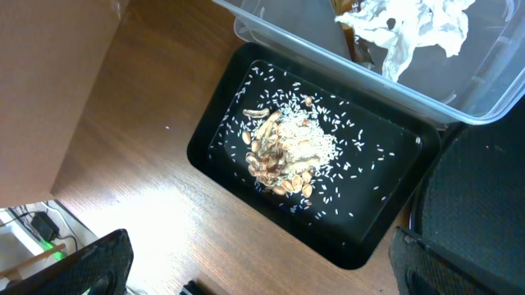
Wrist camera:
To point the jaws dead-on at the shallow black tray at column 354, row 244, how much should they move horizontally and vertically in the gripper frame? To line the gripper up with the shallow black tray at column 354, row 244 in its own frame, it should move 11.6 cm to the right and 18.5 cm down.
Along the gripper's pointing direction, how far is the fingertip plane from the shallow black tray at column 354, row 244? Projected onto the approach axis, the distance from the fingertips to the shallow black tray at column 354, row 244 comes to 17.8 cm.
